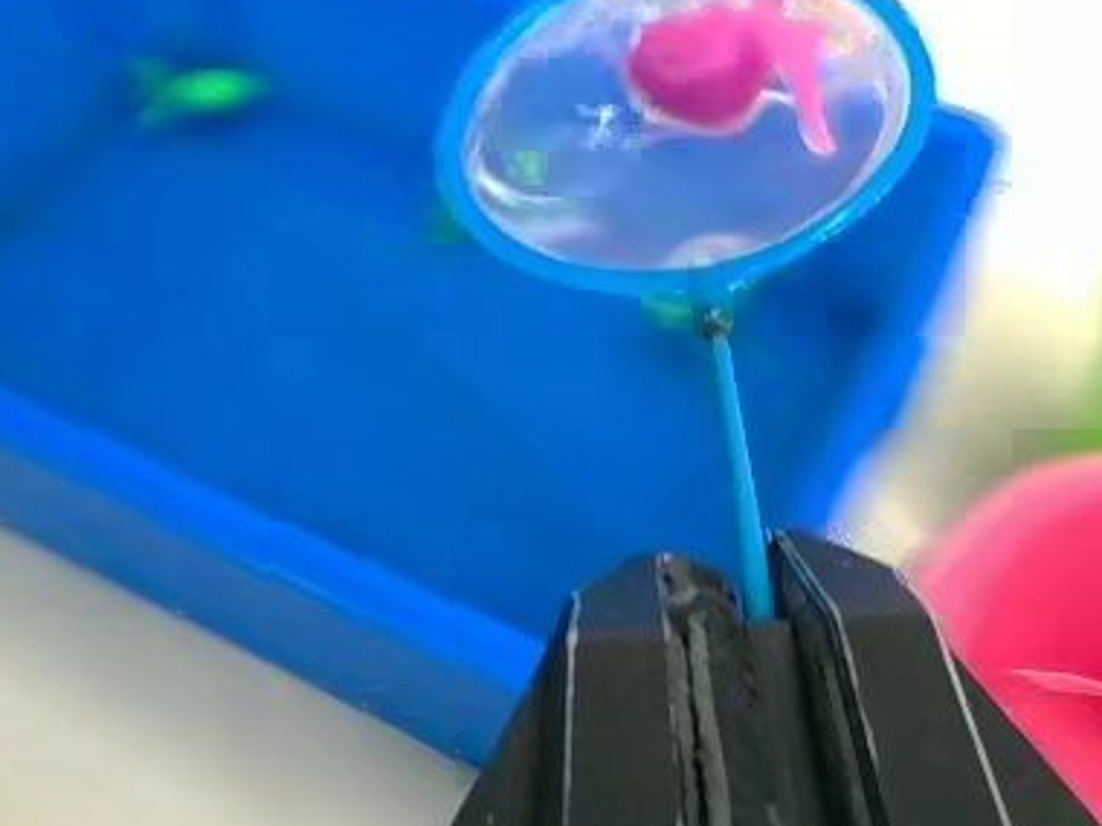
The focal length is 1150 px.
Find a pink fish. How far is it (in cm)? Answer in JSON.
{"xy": [703, 68], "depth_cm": 18.7}
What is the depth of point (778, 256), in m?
0.173
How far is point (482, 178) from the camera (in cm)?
18.8
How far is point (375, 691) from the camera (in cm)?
25.3
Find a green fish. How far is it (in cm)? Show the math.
Pixel: (172, 97)
Endpoints: (140, 94), (265, 94)
Span in the image = 265 - 140 = 125 px
Actual span ≈ 4.1 cm
Distance from the camera = focal length × actual span / span in the image = 1150 × 4.1 / 125 = 37.7 cm
